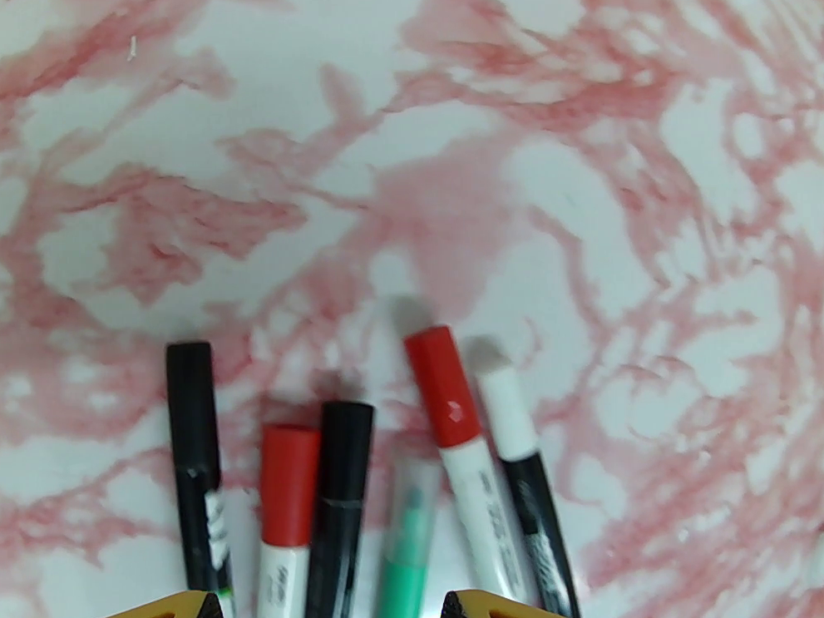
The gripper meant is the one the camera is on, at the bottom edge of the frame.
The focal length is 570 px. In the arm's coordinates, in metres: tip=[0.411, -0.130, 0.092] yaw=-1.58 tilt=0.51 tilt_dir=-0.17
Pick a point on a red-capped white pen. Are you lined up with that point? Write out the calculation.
Red-capped white pen: pixel (283, 585)
Where the gripper would land: (279, 496)
Offset right in the image ≈ 0.000 m
Offset up in the image ≈ -0.030 m
Image right, in the arm's axes = (cos(yaw), sin(yaw)) = (cos(-1.58), sin(-1.58)) = (-0.009, -1.000)
Image up, in the arm's axes = (-sin(yaw), cos(yaw)) = (1.000, -0.009)
Move = offset right × image right + offset up × image up = 0.000 × (-0.009, -1.000) + (-0.030) × (1.000, -0.009) = (-0.030, 0.000) m
New position = tip + move = (0.411, -0.130) + (-0.030, 0.000) = (0.381, -0.130) m
Length of the move = √((-0.030)² + 0.000²) = 0.030 m
Lined up (within 0.02 m)? 0.030 ≥ 0.02, so no
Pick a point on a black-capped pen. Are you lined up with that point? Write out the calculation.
Black-capped pen: pixel (204, 510)
Where the gripper would land: (279, 496)
Offset right in the image ≈ -0.023 m
Offset up in the image ≈ -0.004 m
Image right, in the arm's axes = (cos(yaw), sin(yaw)) = (cos(-1.58), sin(-1.58)) = (-0.009, -1.000)
Image up, in the arm's axes = (-sin(yaw), cos(yaw)) = (1.000, -0.009)
Move = offset right × image right + offset up × image up = -0.023 × (-0.009, -1.000) + (-0.004) × (1.000, -0.009) = (-0.004, 0.023) m
New position = tip + move = (0.411, -0.130) + (-0.004, 0.023) = (0.407, -0.107) m
Length of the move = √((-0.004)² + 0.023²) = 0.023 m
Lined up (within 0.02 m)? 0.023 ≥ 0.02, so no
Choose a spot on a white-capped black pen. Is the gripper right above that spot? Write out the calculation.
White-capped black pen: pixel (528, 484)
Where the gripper would land: (279, 496)
Offset right in the image ≈ 0.084 m
Offset up in the image ≈ -0.001 m
Image right, in the arm's axes = (cos(yaw), sin(yaw)) = (cos(-1.58), sin(-1.58)) = (-0.009, -1.000)
Image up, in the arm's axes = (-sin(yaw), cos(yaw)) = (1.000, -0.009)
Move = offset right × image right + offset up × image up = 0.084 × (-0.009, -1.000) + (-0.001) × (1.000, -0.009) = (-0.002, -0.084) m
New position = tip + move = (0.411, -0.130) + (-0.002, -0.084) = (0.409, -0.214) m
Length of the move = √((-0.002)² + (-0.084)²) = 0.084 m
Lined up (within 0.02 m)? 0.084 ≥ 0.02, so no
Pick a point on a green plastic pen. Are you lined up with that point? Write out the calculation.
Green plastic pen: pixel (398, 610)
Where the gripper would land: (279, 496)
Offset right in the image ≈ 0.039 m
Offset up in the image ≈ -0.044 m
Image right, in the arm's axes = (cos(yaw), sin(yaw)) = (cos(-1.58), sin(-1.58)) = (-0.009, -1.000)
Image up, in the arm's axes = (-sin(yaw), cos(yaw)) = (1.000, -0.009)
Move = offset right × image right + offset up × image up = 0.039 × (-0.009, -1.000) + (-0.044) × (1.000, -0.009) = (-0.044, -0.039) m
New position = tip + move = (0.411, -0.130) + (-0.044, -0.039) = (0.367, -0.169) m
Length of the move = √((-0.044)² + (-0.039)²) = 0.059 m
Lined up (within 0.02 m)? 0.059 ≥ 0.02, so no
